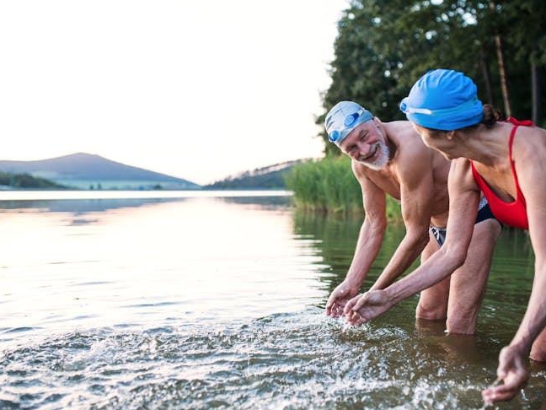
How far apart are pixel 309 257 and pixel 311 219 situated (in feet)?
27.0

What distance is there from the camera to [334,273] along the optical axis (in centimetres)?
697

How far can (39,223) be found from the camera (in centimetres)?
1460

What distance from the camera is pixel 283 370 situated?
328cm

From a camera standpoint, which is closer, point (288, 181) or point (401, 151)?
point (401, 151)

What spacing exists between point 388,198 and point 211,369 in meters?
11.7

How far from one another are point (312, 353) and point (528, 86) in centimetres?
2986

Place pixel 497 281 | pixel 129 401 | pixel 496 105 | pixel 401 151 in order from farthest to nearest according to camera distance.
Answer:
1. pixel 496 105
2. pixel 497 281
3. pixel 401 151
4. pixel 129 401

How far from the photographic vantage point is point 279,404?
281 cm

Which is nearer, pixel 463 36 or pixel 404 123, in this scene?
pixel 404 123

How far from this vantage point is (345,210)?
58.3ft

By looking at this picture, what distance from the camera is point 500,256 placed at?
836 cm

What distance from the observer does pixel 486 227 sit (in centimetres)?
382

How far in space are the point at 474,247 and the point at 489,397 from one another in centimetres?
189

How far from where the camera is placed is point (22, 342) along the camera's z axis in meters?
3.94

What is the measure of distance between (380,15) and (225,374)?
2611 cm

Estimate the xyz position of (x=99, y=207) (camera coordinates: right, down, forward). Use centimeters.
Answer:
(-670, 8, 2513)

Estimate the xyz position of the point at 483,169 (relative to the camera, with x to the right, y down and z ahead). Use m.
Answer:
(0.95, -0.16, 2.88)

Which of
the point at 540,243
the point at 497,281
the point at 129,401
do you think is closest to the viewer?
the point at 540,243

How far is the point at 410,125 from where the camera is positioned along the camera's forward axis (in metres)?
3.85

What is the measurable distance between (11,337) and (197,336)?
1.18 meters

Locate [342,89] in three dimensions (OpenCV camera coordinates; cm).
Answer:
(410, -684, 3793)

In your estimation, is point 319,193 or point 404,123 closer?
point 404,123
